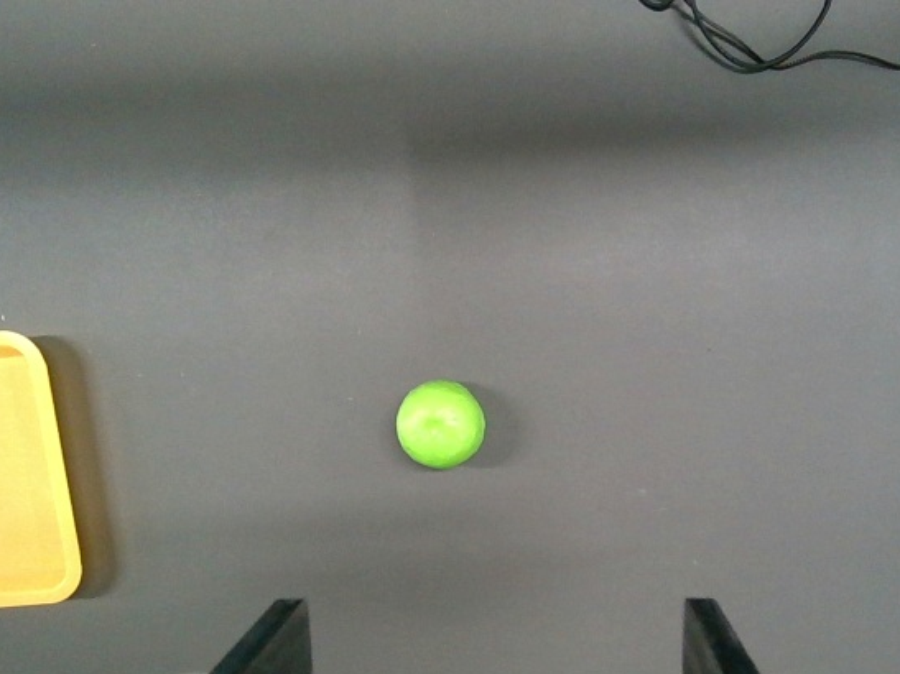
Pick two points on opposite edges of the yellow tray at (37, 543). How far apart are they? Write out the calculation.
Physical span ≈ 24.8 cm
Edge pixels: (38, 350), (38, 604)
Span in the image = 604 - 350 = 254 px
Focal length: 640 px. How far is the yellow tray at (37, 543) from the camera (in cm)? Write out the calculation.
Distance = focal length * physical span / span in the image = 640 * 24.8 / 254 = 62.5 cm
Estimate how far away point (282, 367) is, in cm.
60.6
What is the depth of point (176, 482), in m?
0.624
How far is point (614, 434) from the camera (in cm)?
60.2
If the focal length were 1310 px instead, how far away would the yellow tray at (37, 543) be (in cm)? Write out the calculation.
Distance = focal length * physical span / span in the image = 1310 * 24.8 / 254 = 127.9 cm
